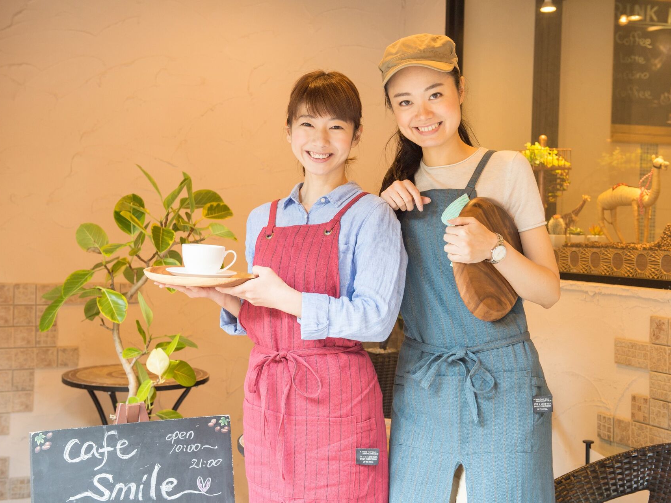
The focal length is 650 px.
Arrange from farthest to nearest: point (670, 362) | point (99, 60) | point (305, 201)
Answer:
point (99, 60) > point (670, 362) > point (305, 201)

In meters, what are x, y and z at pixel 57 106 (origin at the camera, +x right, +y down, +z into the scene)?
(-1.26, -0.66, 2.95)

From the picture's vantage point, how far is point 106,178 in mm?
3029

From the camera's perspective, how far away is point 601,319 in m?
2.35

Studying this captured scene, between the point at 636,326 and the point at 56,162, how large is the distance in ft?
8.15

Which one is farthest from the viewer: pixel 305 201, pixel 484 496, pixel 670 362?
pixel 670 362

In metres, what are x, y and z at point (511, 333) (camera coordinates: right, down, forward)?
(0.35, 0.16, 1.29)

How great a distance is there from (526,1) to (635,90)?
900 mm

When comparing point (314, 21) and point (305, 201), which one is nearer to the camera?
point (305, 201)

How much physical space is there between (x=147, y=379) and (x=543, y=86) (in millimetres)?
2083

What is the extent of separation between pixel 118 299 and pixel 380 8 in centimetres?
250

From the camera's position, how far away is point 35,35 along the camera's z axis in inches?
115

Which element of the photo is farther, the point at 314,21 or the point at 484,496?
the point at 314,21

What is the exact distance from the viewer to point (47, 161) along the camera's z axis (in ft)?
9.59

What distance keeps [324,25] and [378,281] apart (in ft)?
8.66

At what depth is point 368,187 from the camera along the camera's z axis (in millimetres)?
3690

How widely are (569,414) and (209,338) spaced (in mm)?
1714

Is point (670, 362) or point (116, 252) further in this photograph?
point (116, 252)

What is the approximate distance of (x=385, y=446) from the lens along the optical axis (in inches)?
50.9

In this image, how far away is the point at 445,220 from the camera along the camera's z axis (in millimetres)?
1211

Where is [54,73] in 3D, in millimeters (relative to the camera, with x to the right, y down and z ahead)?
(-1273, -805, 2945)

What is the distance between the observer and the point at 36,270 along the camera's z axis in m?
2.91

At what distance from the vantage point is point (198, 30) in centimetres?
323
